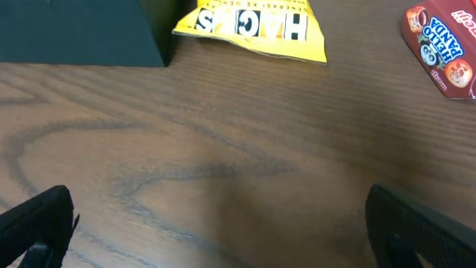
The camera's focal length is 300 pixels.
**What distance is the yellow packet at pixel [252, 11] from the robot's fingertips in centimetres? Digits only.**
17.0

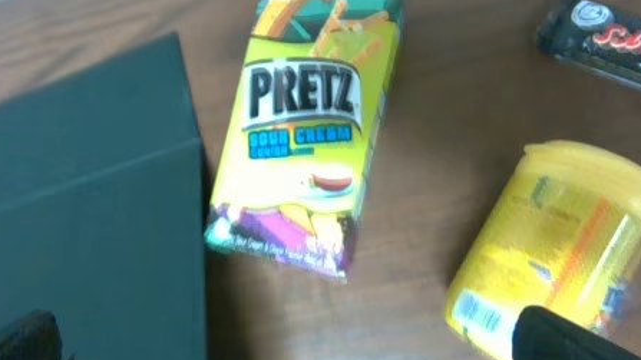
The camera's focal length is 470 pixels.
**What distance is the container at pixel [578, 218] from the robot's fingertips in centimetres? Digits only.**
14.0

